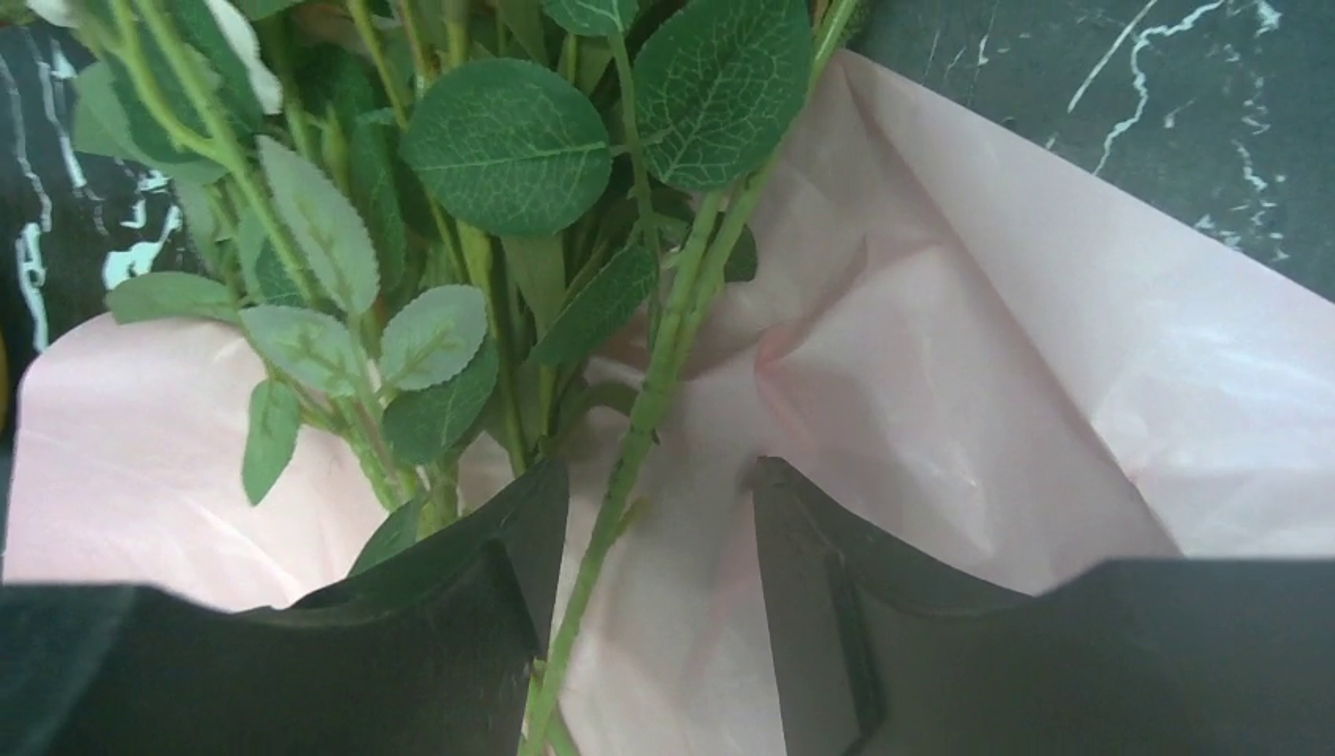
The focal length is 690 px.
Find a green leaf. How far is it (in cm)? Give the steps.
Location: (507, 153)
Endpoints: (440, 78), (578, 216)
Span in pixels = sqrt((578 - 440)^2 + (216 - 78)^2) = 195 px
Real span: about 3.6 cm
Distance = focal length * real span / span in pixels = 690 * 3.6 / 195 = 12.7 cm
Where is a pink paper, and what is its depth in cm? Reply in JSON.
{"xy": [1036, 374], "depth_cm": 13.1}
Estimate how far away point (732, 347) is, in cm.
15.9
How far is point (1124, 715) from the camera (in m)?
0.035
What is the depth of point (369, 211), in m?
0.145
